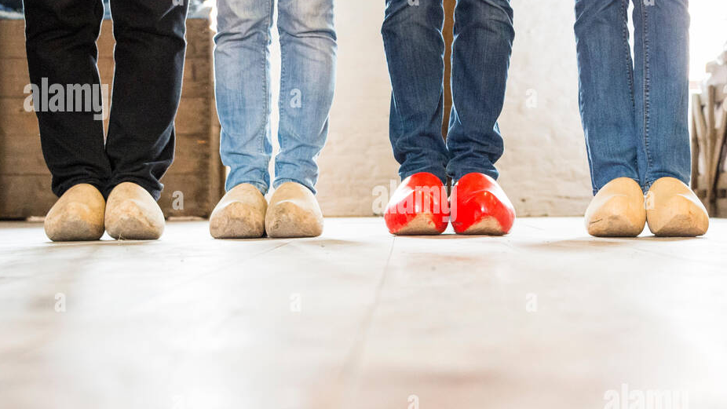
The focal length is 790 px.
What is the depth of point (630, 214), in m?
1.229
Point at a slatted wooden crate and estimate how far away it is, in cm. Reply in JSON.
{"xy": [7, 133], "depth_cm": 240.5}
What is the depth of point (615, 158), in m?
1.296
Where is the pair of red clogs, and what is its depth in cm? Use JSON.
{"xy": [454, 209], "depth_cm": 135.6}
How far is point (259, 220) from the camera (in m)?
1.279
